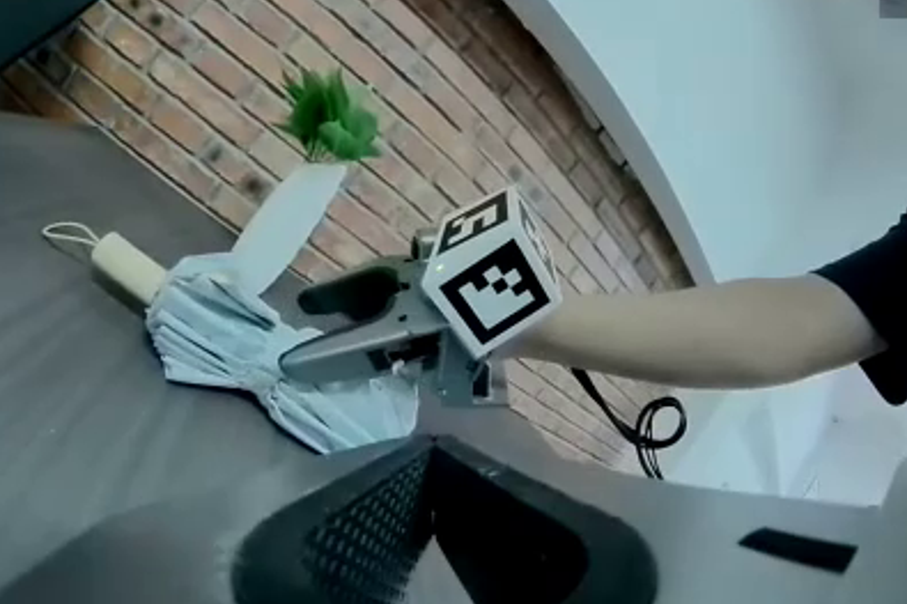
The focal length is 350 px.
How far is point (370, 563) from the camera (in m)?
0.07
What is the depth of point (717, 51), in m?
0.69
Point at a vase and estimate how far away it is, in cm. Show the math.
Position in the image: (295, 205)
Endpoints: (262, 203), (309, 236)
Size in pixels = √((309 − 262)² + (236 − 203)²) = 57 px
Physical size ≈ 7.4 cm
Depth = focal length × physical size / size in pixels = 350 × 7.4 / 57 = 45.4 cm
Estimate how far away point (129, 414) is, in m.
0.16
